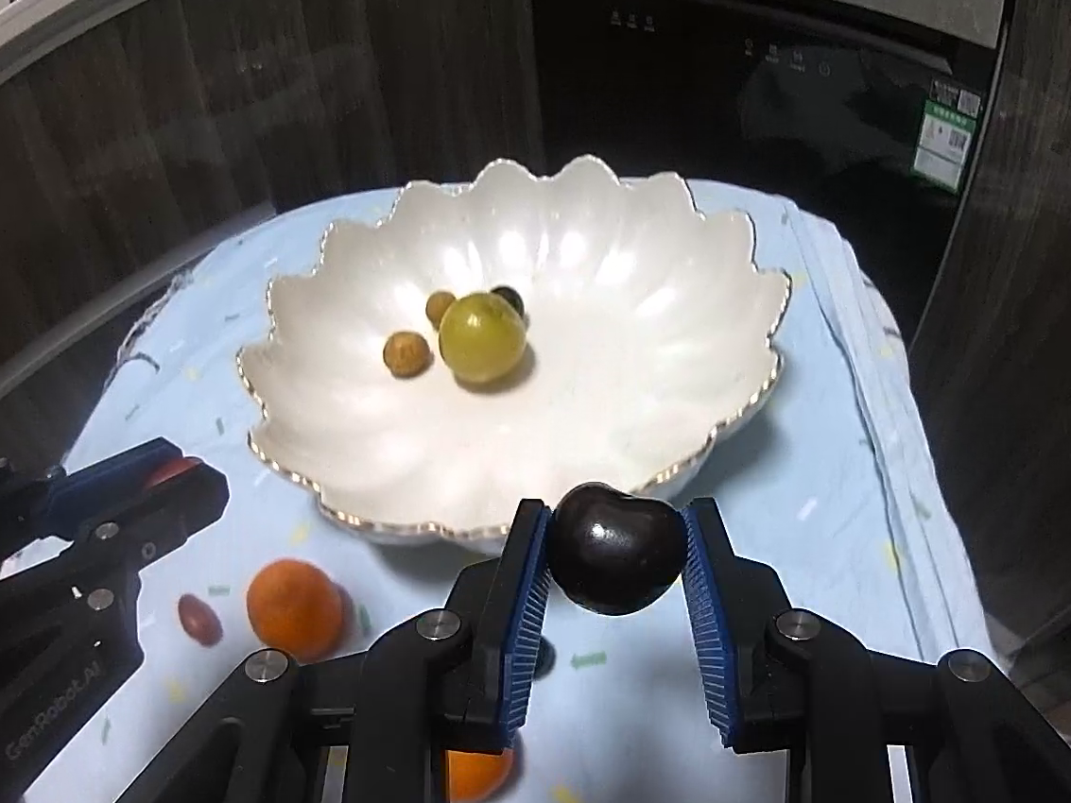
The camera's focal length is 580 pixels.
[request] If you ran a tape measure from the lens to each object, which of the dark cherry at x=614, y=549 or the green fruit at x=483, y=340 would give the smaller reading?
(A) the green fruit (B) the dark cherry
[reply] (B)
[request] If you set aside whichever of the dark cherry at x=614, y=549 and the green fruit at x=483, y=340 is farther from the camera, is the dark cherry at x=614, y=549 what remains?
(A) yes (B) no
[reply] (A)
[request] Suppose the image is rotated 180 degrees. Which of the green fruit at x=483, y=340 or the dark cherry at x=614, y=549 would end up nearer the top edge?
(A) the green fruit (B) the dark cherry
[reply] (B)
